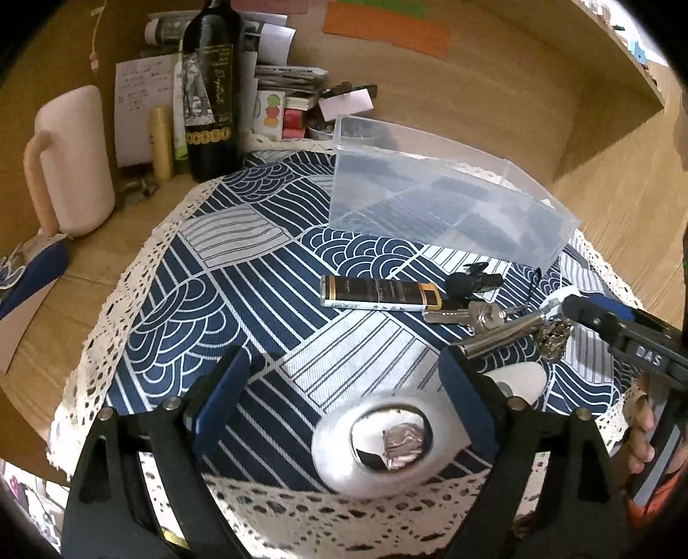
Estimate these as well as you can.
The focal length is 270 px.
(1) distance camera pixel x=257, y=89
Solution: 25.1 cm
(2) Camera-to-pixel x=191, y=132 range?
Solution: 22.3 cm
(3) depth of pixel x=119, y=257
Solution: 16.3 cm
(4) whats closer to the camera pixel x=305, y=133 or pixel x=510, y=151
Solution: pixel x=305, y=133
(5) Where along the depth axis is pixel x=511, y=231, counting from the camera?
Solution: 20.7 cm
